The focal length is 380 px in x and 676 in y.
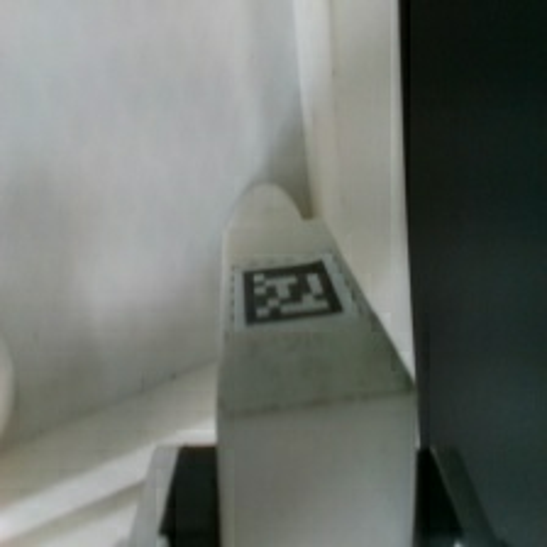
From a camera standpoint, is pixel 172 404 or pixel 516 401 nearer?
pixel 172 404

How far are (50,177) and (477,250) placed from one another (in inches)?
6.65

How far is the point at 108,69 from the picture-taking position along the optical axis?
0.135m

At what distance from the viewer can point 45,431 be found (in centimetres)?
15.4

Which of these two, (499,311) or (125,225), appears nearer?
(125,225)

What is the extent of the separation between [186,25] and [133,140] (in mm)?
30

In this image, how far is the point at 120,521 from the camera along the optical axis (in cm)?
14.1

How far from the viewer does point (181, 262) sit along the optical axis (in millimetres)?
149

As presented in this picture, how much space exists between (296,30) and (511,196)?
99mm

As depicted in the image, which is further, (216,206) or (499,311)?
(499,311)

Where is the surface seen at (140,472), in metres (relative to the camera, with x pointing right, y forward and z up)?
(-0.049, 0.139, -0.041)

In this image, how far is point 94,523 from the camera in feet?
0.466

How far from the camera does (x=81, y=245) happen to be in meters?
0.144

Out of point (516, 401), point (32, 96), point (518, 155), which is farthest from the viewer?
point (516, 401)

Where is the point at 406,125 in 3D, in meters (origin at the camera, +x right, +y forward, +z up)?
(0.051, 0.152, 0.032)

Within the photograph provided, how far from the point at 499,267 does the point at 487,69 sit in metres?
0.048

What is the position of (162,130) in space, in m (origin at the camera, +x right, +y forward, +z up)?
(-0.042, 0.140, 0.028)

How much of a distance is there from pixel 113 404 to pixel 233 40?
93 mm

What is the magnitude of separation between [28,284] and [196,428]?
7.0cm

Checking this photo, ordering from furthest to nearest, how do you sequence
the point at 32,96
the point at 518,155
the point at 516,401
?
the point at 516,401
the point at 518,155
the point at 32,96

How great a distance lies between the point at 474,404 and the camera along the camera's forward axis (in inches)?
7.00

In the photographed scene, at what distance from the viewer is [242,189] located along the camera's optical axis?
14.7 cm

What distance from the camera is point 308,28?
11.8 centimetres
